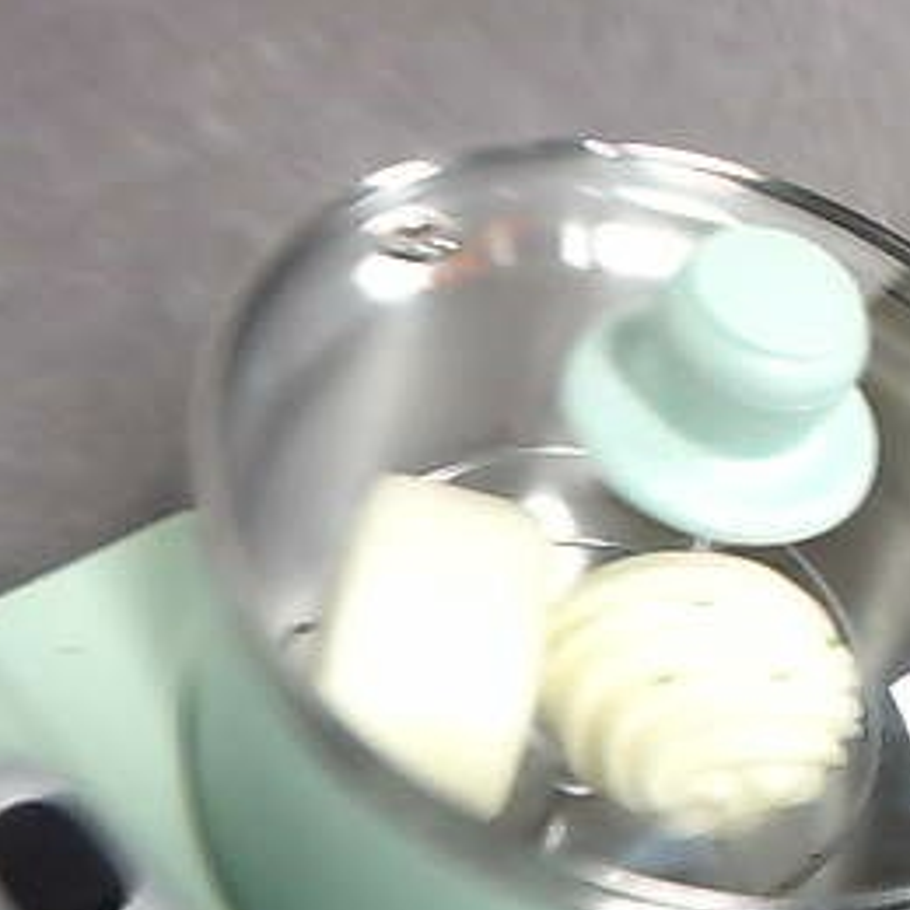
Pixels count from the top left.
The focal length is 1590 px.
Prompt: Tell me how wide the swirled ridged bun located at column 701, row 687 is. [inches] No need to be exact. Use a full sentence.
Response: The real-world width of the swirled ridged bun located at column 701, row 687 is close to 2 inches.

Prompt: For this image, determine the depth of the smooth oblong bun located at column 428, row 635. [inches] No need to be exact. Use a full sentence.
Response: The distance between the lens and the smooth oblong bun located at column 428, row 635 is 10 inches.

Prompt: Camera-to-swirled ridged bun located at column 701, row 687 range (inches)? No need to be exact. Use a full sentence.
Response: The distance between the lens and the swirled ridged bun located at column 701, row 687 is 11 inches.

